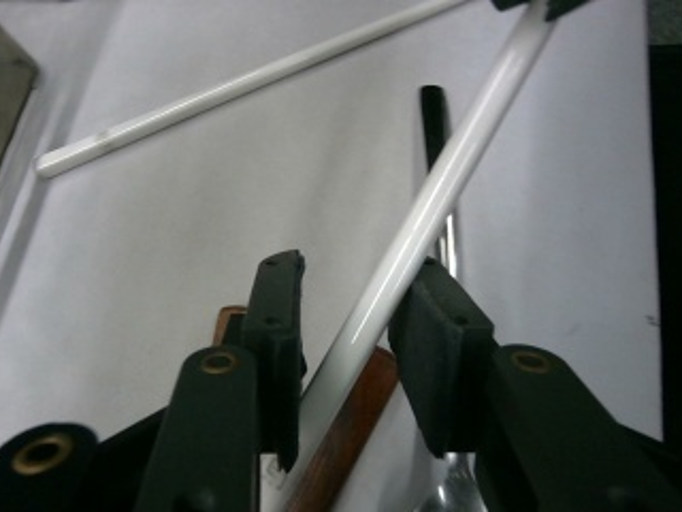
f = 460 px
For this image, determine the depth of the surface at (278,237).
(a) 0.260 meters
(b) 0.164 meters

b

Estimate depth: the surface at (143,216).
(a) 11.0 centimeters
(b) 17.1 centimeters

b

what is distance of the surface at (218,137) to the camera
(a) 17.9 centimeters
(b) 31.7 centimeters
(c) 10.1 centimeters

a

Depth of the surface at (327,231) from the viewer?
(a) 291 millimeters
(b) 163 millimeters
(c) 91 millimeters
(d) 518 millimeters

b

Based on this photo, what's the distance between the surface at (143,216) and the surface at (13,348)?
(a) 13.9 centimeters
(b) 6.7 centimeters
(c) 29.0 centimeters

b

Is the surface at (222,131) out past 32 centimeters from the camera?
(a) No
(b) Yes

a

